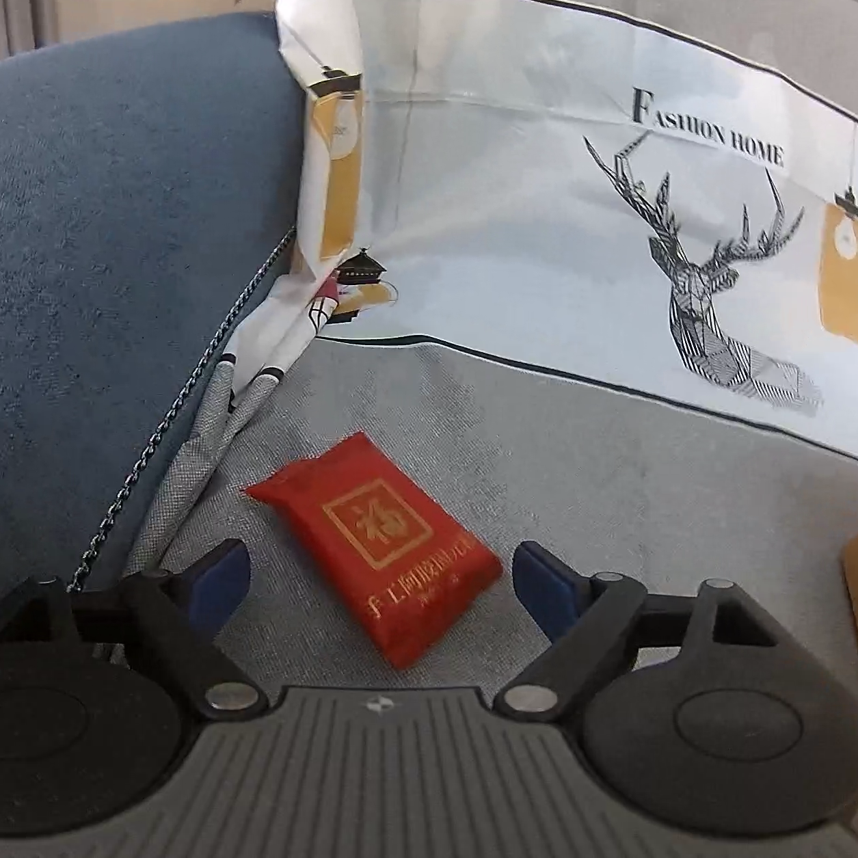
Operator: What does the small red snack packet measure lengthwise?
Robot: 7.4 cm.
Operator: I'd like to know the distance between the grey cloth-covered seat @ (638, 462) and the deer-print cover @ (535, 243).
Robot: 16.9 cm.
Operator: Tell me the distance from the viewpoint to the grey cloth-covered seat.
Robot: 20.8 cm.
